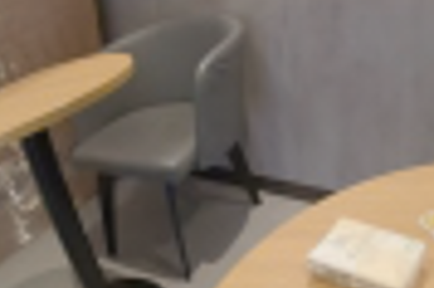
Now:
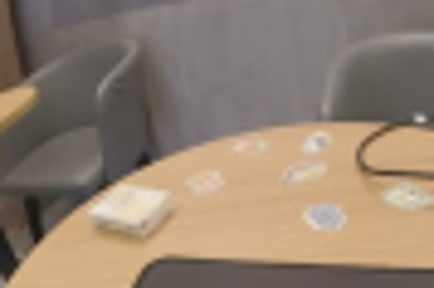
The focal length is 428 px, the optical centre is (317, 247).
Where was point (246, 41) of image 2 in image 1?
[361, 36]
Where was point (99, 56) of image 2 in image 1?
[194, 31]
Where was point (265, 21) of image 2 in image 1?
[385, 18]
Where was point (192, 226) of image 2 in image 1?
out of view
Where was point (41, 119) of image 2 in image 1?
[122, 91]
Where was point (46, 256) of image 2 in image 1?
out of view
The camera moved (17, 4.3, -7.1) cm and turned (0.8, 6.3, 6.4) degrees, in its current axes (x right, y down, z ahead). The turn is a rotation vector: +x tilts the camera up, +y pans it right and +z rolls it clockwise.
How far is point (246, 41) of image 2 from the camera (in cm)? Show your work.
In image 1: (361, 36)
Lens distortion: too large to triangulate
Estimated depth ≈ 130.6 cm
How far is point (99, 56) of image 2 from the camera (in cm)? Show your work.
In image 1: (194, 31)
Lens distortion: too large to triangulate
Estimated depth ≈ 139.5 cm
